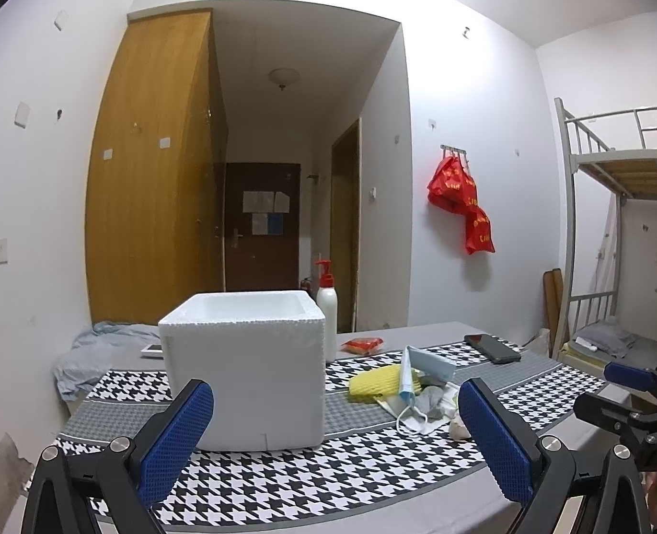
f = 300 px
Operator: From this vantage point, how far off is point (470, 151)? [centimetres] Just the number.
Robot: 167
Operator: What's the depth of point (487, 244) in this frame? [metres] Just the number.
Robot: 1.65
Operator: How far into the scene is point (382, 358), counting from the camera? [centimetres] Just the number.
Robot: 58
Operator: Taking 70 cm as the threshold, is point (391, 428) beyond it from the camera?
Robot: no
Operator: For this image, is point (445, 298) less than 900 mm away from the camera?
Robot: no
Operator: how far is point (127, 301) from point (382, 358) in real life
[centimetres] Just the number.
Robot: 143
